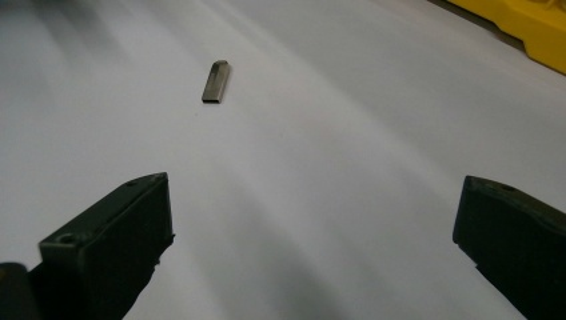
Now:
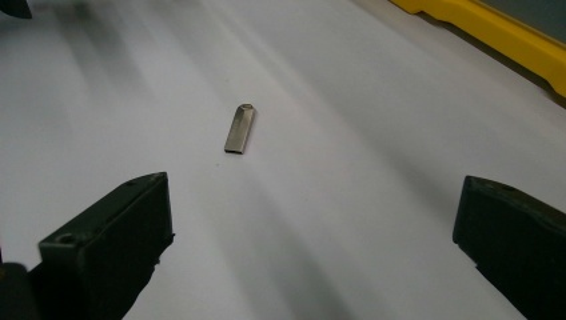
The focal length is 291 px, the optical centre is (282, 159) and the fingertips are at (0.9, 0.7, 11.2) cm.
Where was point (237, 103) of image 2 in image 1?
[213, 60]
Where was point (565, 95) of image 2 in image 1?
[510, 32]
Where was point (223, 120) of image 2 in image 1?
[200, 76]
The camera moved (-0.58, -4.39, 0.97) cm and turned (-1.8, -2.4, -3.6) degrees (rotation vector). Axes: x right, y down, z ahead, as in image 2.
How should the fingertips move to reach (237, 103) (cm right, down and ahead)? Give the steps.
Match in image 1: (213, 60)
Lens distortion: small
With the camera's turn undone = (213, 60) rotated by (1.8, 2.4, 3.6) degrees = (232, 47)
Parallax in y = 47 - 103 = -56 px
Pixels from centre = 47 - 159 = -112 px
Depth = (focal length · move down - pixels from centre · move ahead) / parallax = (291 · (-4.39) - (-112) · 0.97) / (-56) = (-1277.49 - (-108.64)) / (-56) = -1168.85 / (-56) = 20.9 cm
Right of the camera = (x - centre x) · depth / focal length = (237 - 282) · 20.9 / 291 = -3.2 cm
Down from the camera = (y - centre y) · depth / focal length = (103 - 159) · 20.9 / 291 = -4.0 cm
Offset = (right, down, depth) - fingertips = (-3.2, -4.0, 20.9) - (0.9, 0.7, 11.2) = (-4.1, -4.7, 9.7) cm
Between the fingers? no
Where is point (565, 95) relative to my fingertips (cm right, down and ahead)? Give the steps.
Match in image 1: (510, 32)
Lens distortion: small
With the camera's turn undone = (510, 32) rotated by (1.8, 2.4, 3.6) degrees = (542, 32)
Parallax in y = 32 - 95 = -63 px
Pixels from centre = 32 - 159 = -127 px
Depth = (focal length · move down - pixels from centre · move ahead) / parallax = (291 · (-4.39) - (-127) · 0.97) / (-63) = (-1277.49 - (-123.19)) / (-63) = -1154.3 / (-63) = 18.3 cm
Right of the camera = (x - centre x) · depth / focal length = (565 - 282) · 18.3 / 291 = 17.8 cm
Down from the camera = (y - centre y) · depth / focal length = (95 - 159) · 18.3 / 291 = -4.0 cm
Offset = (right, down, depth) - fingertips = (17.8, -4.0, 18.3) - (0.9, 0.7, 11.2) = (16.9, -4.7, 7.1) cm
Between the fingers? no
